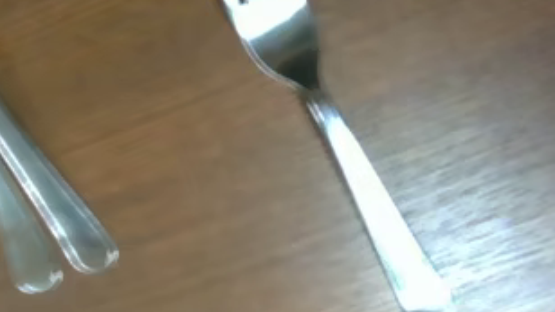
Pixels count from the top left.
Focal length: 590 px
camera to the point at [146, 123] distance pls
22.6 centimeters
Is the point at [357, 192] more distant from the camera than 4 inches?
Yes
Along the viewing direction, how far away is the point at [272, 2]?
21.9 centimeters
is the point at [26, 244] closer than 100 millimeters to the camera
No
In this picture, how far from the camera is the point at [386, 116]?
23.9 centimeters
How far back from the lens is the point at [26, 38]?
21.0 centimeters
